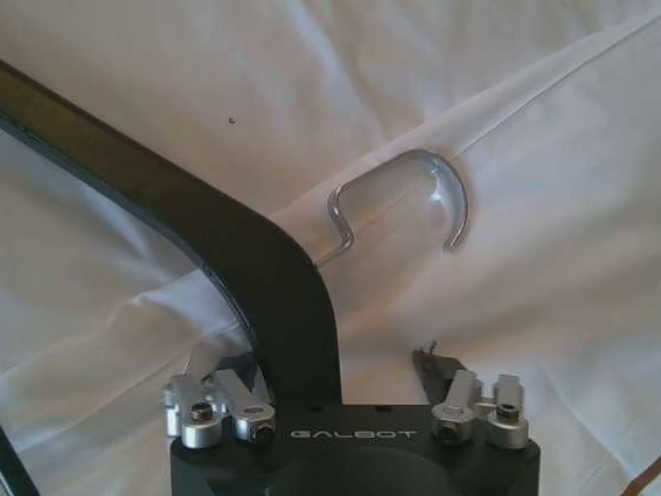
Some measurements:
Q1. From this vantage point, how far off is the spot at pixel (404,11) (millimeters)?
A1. approx. 259 millimeters

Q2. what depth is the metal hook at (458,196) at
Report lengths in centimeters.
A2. approx. 24.1 centimeters

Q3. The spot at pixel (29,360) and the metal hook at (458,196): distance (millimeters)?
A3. approx. 209 millimeters

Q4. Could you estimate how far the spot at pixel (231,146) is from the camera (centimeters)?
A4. approx. 21.7 centimeters

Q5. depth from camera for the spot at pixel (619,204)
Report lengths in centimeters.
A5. approx. 25.4 centimeters

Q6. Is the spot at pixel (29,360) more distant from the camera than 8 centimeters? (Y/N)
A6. Y

